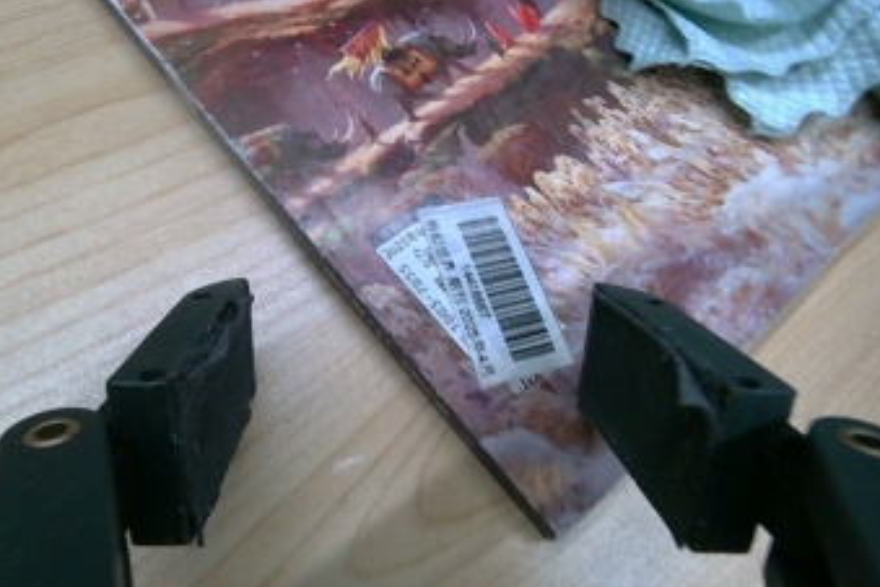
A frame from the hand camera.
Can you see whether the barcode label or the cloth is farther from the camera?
The cloth.
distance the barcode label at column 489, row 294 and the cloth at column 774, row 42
11.1 cm.
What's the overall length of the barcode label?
3.8 cm.
